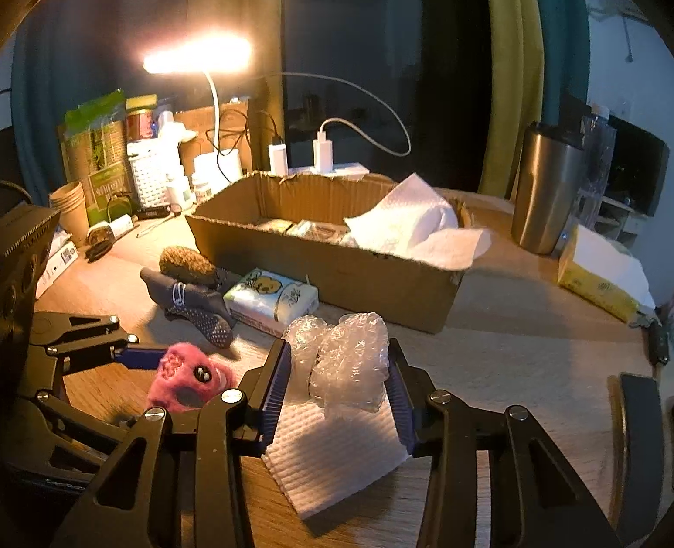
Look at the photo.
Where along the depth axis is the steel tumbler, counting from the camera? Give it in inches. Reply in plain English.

9.4 in from the camera.

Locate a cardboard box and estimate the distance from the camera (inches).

(339, 269), 7.5 in

